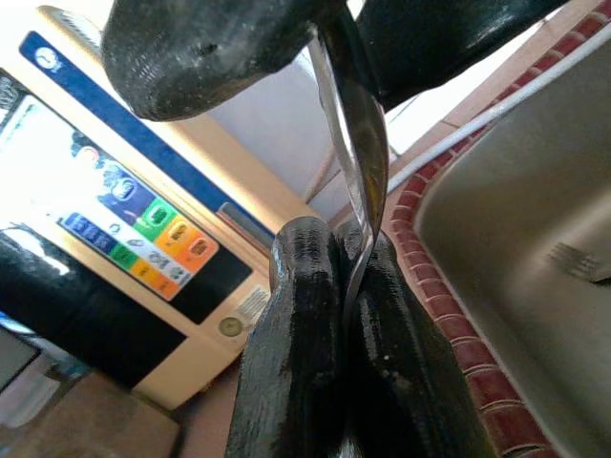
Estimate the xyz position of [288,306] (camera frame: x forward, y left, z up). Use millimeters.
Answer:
(64, 3, -13)

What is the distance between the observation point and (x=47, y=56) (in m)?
0.253

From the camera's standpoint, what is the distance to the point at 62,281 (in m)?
0.313

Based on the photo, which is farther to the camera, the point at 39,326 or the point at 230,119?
the point at 230,119

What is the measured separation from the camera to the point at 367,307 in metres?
0.065

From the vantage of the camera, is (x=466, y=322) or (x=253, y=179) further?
(x=253, y=179)

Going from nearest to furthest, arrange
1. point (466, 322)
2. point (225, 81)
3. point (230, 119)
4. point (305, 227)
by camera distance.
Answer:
1. point (225, 81)
2. point (305, 227)
3. point (466, 322)
4. point (230, 119)

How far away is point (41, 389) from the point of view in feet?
0.961

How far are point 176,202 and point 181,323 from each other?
0.108 metres

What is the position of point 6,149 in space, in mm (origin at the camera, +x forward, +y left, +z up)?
(273, 216, 58)

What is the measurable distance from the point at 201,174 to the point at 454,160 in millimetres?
230

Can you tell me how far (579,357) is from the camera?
0.290 m

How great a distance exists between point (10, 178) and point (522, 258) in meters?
0.446

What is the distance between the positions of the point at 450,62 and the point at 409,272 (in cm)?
21.0

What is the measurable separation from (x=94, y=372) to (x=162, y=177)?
188 mm

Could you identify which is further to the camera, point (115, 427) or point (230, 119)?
point (230, 119)

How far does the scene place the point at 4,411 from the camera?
0.276 meters

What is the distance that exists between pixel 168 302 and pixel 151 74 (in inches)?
11.22

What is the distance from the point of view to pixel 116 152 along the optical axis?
27.8 cm

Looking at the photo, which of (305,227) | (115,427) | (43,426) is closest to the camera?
(305,227)

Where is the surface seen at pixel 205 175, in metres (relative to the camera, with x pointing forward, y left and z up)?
(0.287, 0.076, 0.041)

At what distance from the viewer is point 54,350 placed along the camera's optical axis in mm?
341

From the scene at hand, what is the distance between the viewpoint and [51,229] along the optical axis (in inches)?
11.65
